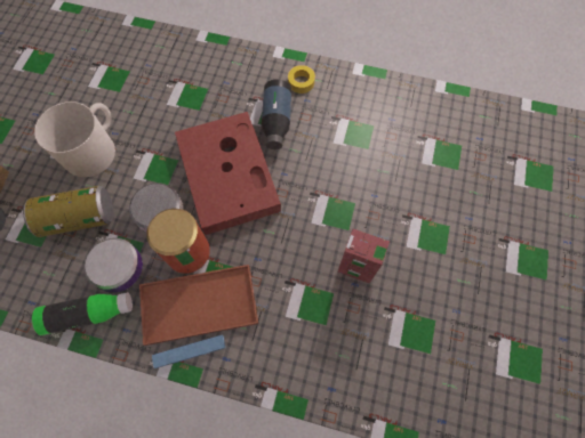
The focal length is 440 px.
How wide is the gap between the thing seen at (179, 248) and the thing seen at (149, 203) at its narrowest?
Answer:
0.013 m.
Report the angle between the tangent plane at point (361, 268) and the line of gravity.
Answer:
0°.
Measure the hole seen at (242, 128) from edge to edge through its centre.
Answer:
0.022 m.
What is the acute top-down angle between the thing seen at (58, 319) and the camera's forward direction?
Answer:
78°.
